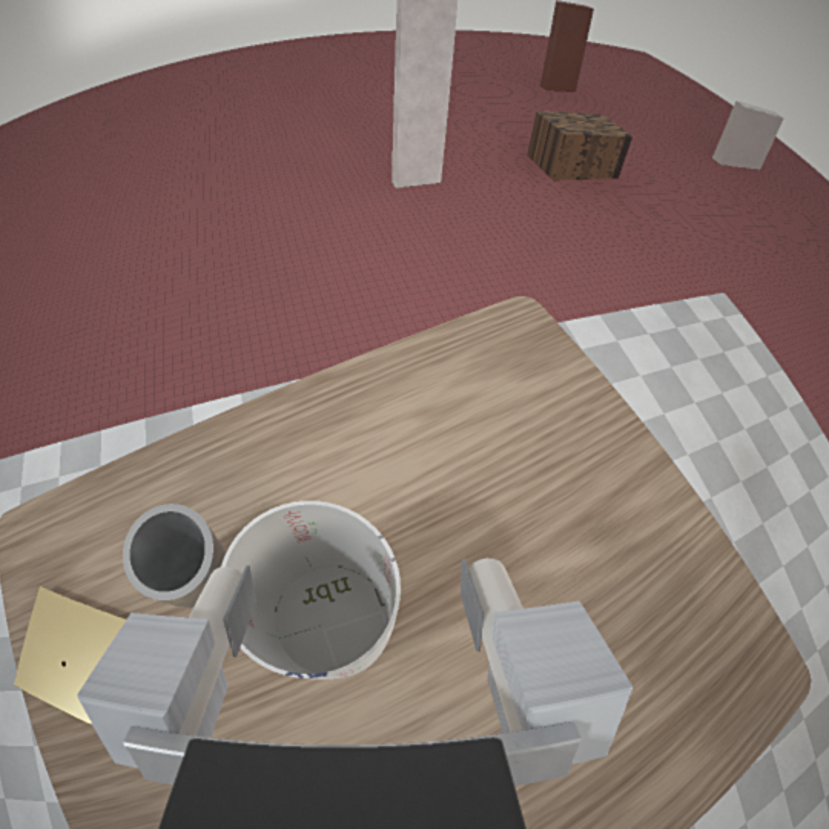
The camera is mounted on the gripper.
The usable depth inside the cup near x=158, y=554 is 7.1 cm.
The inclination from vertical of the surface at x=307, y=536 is 1°.
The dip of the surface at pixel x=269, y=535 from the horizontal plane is 90°.
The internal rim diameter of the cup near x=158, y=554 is 4.3 cm.
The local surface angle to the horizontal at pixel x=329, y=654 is 0°.
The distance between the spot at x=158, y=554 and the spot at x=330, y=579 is 10.3 cm.
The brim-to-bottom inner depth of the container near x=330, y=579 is 10.0 cm.
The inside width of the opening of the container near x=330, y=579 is 7.1 cm.
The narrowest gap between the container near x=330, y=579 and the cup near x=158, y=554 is 1.9 cm.
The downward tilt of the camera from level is 57°.
